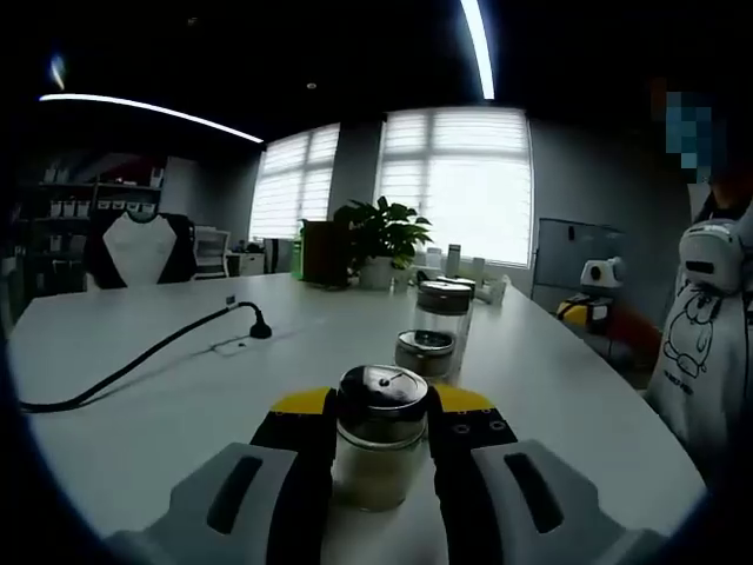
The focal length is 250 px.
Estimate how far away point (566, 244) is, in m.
1.734
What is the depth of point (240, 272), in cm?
266.2
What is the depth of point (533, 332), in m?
0.518
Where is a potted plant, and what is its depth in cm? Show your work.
Location: (388, 230)
Opposite edges: (343, 206), (408, 265)
Size in pixels = sqrt((408 - 343)**2 + (265 - 206)**2) = 88 px
Actual size ~ 35.3 cm
Depth = focal length * actual size / size in pixels = 250 * 35.3 / 88 = 100.3 cm
